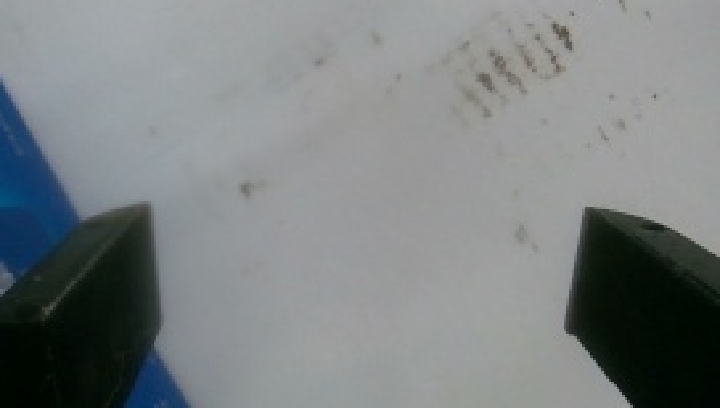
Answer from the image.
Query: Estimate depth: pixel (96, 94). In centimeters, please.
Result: 29.2 cm from the camera.
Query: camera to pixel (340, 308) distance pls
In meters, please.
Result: Approximately 0.298 m.
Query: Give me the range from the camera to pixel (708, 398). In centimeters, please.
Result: The depth is 7.6 cm.
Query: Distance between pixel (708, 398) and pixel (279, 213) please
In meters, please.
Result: ~0.238 m
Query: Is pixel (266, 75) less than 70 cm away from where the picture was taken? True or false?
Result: True.
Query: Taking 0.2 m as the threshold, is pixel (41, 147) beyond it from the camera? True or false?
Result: True.
